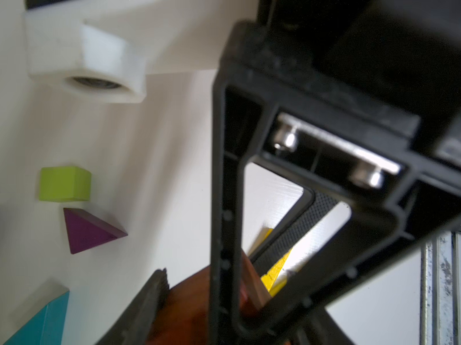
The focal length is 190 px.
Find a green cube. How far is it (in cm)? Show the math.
Pixel: (65, 182)
Endpoints: (64, 166), (64, 201)
Span in pixels = 201 - 166 = 35 px
Real span ≈ 3.2 cm
Depth = focal length · real span / span in pixels = 190 · 3.2 / 35 = 17.4 cm
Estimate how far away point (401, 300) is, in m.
0.243
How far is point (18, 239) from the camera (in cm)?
19.5
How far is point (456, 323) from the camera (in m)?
0.248
